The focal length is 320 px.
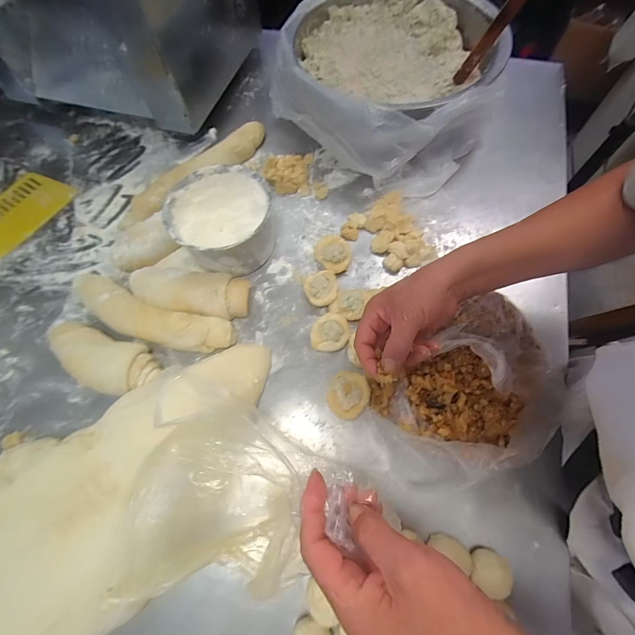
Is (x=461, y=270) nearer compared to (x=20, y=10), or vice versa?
(x=461, y=270)

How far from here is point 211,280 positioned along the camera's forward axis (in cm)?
47.4

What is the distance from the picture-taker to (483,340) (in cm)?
39.9

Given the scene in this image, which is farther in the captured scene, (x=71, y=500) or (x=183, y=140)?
(x=183, y=140)

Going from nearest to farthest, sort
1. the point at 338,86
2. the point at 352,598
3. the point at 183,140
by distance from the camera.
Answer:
the point at 352,598, the point at 338,86, the point at 183,140

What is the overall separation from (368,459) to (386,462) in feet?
0.074

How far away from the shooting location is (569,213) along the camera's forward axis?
0.336 meters

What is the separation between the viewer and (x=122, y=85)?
620 mm

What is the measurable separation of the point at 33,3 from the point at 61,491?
0.879 metres

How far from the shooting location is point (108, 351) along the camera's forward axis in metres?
0.436

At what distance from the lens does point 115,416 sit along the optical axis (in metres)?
0.391

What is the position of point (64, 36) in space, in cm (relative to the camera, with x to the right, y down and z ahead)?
(-49.4, -54.8, 63.2)

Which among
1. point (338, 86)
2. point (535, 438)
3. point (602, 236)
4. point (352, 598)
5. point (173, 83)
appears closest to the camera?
point (352, 598)

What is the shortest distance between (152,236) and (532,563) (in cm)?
66.8

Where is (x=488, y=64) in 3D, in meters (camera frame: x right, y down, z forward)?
(0.296, -0.438, 0.561)

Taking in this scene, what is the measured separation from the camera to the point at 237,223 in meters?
0.503

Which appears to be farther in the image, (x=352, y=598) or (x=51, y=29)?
(x=51, y=29)

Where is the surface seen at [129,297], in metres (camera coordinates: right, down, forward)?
(-0.272, -0.028, 0.470)

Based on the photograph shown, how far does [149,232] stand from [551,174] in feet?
2.328

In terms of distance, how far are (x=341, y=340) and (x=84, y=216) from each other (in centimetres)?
52.0

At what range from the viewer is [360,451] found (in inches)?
16.28

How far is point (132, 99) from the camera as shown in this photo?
621 millimetres

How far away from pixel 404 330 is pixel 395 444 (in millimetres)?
161
